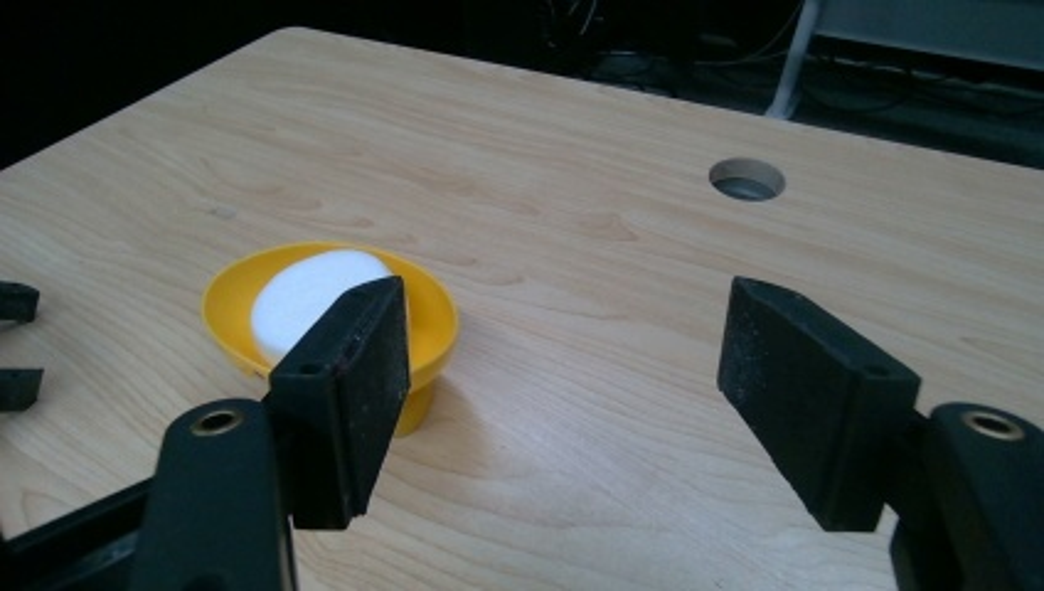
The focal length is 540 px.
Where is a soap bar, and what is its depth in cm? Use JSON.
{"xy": [309, 284], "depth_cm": 23.7}
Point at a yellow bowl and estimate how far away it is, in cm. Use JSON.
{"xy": [237, 284], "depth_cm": 25.7}
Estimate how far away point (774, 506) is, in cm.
21.9
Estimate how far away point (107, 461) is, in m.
0.256
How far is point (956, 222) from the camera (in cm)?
32.2
